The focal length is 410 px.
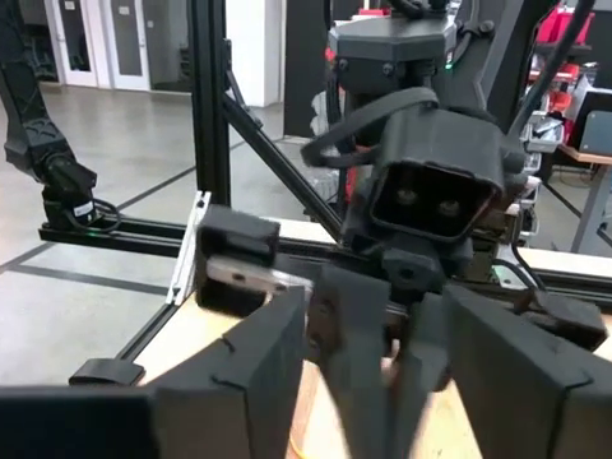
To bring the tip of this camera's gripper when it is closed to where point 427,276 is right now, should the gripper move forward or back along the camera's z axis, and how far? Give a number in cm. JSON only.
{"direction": "forward", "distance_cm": 6.9}

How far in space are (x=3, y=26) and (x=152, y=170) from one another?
318.8 centimetres

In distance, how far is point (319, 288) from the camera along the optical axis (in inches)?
6.67

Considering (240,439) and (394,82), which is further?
(394,82)

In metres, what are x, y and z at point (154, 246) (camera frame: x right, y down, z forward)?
(-0.219, 0.025, 0.617)

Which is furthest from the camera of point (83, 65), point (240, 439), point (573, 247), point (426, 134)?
point (83, 65)

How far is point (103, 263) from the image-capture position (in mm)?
2286

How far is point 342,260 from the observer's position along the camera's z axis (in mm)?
186

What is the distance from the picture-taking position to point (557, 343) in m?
0.070

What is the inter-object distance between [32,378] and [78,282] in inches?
25.86

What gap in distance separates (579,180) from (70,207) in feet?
14.055

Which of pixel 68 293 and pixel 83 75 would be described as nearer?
pixel 68 293

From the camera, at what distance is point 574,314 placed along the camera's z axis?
0.167m

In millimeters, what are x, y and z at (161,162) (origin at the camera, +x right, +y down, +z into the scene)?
(-1278, -594, 3753)

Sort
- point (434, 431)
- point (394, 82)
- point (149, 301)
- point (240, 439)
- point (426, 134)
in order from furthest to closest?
1. point (149, 301)
2. point (434, 431)
3. point (394, 82)
4. point (426, 134)
5. point (240, 439)

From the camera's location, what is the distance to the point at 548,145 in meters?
1.828

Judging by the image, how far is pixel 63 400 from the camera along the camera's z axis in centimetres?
3.6

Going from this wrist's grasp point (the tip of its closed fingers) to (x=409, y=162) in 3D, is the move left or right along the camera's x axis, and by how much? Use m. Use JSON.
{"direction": "right", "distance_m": 0.022}

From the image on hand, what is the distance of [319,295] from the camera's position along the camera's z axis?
0.171 meters

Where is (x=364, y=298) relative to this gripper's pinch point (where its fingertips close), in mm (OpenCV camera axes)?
(6, 9, 55)

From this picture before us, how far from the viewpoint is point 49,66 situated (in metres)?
5.652

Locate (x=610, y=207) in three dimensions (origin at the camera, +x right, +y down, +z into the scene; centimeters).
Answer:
(247.8, -18.2, 318.8)

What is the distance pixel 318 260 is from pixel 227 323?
0.538 ft

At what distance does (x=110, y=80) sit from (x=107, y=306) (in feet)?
15.704

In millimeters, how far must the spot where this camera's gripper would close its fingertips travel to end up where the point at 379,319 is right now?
56

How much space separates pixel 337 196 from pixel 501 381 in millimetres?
2587

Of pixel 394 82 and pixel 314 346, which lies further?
pixel 394 82
